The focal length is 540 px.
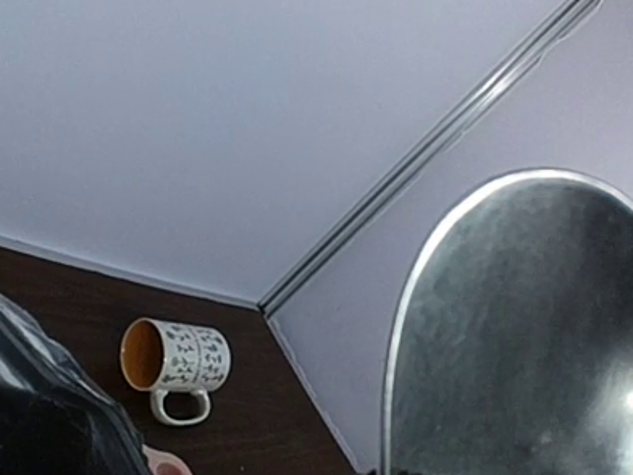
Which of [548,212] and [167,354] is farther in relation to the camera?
[167,354]

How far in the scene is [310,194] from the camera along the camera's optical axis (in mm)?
922

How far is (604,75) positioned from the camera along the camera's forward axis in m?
0.821

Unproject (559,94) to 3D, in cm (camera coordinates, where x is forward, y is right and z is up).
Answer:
(86.3, 42.3, 25.1)

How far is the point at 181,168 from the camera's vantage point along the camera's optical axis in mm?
739

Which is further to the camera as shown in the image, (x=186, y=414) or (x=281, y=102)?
(x=281, y=102)

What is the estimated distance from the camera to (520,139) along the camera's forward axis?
886 millimetres

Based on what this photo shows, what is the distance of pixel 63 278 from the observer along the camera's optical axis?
2.220 feet

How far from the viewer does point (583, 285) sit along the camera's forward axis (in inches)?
5.15

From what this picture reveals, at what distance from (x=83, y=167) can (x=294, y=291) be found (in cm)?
52.3

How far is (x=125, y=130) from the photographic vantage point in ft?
2.123

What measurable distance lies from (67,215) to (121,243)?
0.107 meters

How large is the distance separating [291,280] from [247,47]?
517 millimetres

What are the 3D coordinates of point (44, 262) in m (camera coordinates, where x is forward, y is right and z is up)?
(0.668, -0.365, -0.035)

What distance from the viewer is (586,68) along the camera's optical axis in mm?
843

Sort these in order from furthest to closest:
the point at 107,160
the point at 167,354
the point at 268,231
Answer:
the point at 268,231
the point at 107,160
the point at 167,354

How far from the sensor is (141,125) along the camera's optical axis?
65.5cm

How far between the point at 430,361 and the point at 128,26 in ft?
1.829

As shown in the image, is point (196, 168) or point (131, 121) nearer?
point (131, 121)

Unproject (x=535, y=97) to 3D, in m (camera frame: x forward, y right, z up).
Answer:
(0.889, 0.386, 0.249)

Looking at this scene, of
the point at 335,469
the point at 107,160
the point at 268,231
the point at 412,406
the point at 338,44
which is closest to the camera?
the point at 412,406

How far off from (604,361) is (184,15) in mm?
579

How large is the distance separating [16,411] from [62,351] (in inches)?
1.87
